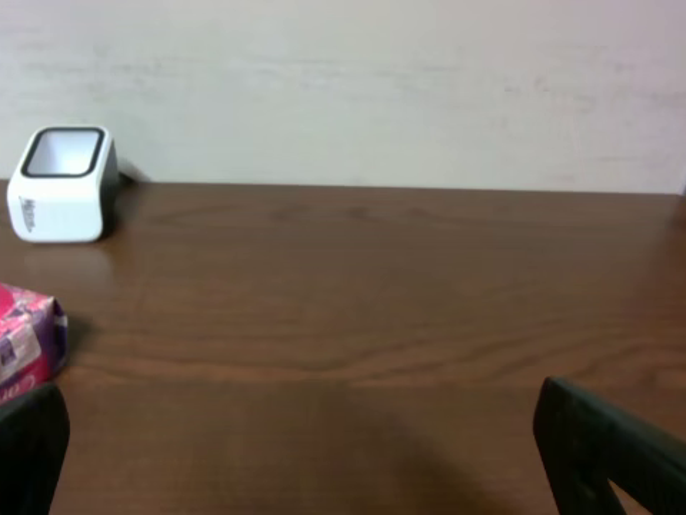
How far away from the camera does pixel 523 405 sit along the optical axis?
1.071ft

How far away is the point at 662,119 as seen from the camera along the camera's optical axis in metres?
0.647

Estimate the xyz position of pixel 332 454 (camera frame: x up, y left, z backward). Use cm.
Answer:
(-11.7, 0.7, -27.7)

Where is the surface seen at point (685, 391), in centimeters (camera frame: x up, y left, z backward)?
(-9.5, -24.2, -35.5)

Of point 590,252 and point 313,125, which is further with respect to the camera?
point 313,125

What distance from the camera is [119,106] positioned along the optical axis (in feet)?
1.767

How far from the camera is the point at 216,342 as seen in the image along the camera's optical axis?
0.346 m

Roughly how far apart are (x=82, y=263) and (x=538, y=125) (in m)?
0.568

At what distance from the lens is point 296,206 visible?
1.843 feet

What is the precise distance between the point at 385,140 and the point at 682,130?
398 millimetres

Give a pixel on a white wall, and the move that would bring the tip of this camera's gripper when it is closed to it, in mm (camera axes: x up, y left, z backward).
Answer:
(415, 86), offset (243, -97, -483)

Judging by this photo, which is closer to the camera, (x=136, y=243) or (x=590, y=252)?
(x=136, y=243)

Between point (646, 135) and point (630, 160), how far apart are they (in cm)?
3.6

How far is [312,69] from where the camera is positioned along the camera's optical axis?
550 mm

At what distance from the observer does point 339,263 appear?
1.509 feet

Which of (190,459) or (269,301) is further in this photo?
(269,301)

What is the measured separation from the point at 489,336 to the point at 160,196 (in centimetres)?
40.8

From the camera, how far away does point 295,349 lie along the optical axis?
34.9 cm
